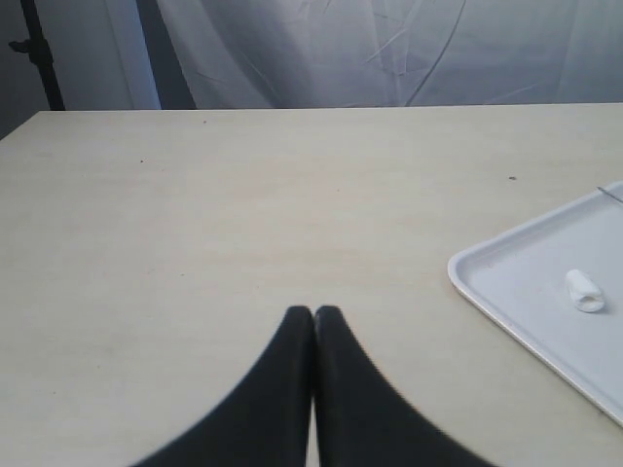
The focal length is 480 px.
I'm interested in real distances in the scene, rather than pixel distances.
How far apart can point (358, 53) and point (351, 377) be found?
2.537 ft

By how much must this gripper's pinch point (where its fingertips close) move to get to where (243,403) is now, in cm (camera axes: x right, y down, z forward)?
(-1.2, -0.2, -4.5)

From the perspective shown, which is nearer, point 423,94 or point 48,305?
point 48,305

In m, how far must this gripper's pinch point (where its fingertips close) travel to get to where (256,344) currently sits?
0.218

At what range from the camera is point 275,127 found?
626 mm

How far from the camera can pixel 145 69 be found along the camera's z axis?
0.878 m

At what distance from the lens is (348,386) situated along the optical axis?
3.16 inches

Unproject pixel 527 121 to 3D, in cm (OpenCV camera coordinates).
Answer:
(27.9, -11.6, 62.1)

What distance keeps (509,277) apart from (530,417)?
11.9cm

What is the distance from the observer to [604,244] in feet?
1.323

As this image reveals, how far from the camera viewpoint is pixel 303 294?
0.365 metres

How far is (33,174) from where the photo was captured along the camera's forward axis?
53.9 centimetres

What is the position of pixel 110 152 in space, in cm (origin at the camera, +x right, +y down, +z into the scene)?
(-24.0, -7.1, 58.0)

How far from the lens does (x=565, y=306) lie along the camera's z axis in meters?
0.345

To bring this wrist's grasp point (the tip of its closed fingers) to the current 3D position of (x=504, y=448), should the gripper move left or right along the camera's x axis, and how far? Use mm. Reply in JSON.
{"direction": "right", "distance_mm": 104}

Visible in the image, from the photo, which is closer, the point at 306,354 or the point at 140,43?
the point at 306,354

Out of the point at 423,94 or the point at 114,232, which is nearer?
the point at 114,232

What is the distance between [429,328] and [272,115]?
1.366ft

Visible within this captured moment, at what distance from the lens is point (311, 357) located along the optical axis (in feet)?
0.310

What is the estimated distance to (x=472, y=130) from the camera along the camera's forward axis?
59.9 centimetres

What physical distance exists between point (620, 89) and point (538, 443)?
722 mm

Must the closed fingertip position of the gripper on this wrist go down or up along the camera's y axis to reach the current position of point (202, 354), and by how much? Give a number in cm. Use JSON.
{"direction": "down", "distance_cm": 6.4}

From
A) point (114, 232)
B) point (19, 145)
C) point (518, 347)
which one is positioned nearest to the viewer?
point (518, 347)

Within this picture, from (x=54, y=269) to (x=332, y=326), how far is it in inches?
14.47

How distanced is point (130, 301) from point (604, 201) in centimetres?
42.5

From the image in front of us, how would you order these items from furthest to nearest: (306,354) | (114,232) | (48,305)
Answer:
1. (114,232)
2. (48,305)
3. (306,354)

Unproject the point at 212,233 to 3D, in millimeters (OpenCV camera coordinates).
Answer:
(-88, 20, 432)
